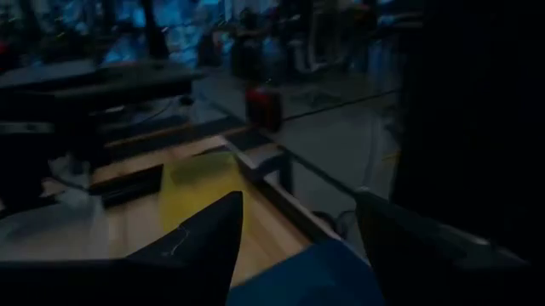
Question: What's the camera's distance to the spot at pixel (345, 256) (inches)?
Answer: 12.4in

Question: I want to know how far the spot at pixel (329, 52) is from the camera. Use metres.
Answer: 3.983m

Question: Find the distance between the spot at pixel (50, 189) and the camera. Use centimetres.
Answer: 51.9cm

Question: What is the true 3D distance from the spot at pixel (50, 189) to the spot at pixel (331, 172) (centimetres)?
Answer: 181.7cm

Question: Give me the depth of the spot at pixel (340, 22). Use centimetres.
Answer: 381.8cm

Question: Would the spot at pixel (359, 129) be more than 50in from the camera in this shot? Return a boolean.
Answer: true

